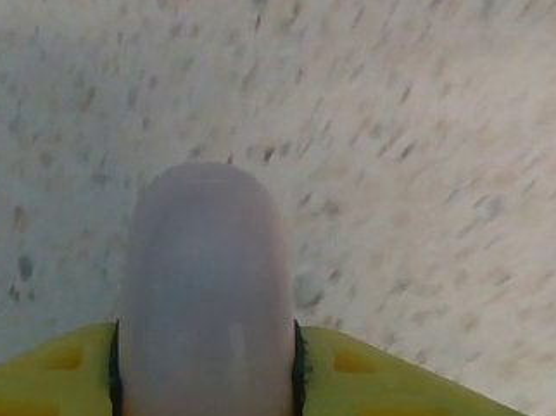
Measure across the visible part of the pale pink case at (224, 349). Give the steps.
Physical size ≈ 1.9 cm
Endpoints: (118, 349), (292, 349)
Size in the image = 292 − 118 = 174 px
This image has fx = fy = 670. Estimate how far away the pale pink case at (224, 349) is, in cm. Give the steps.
Distance = focal length × physical size / size in the image = 670 × 1.9 / 174 = 7.3 cm
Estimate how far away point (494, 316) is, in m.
0.145
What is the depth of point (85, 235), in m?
0.156
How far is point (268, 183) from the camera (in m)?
0.155
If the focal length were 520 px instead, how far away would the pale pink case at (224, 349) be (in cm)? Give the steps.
Distance = focal length × physical size / size in the image = 520 × 1.9 / 174 = 5.7 cm
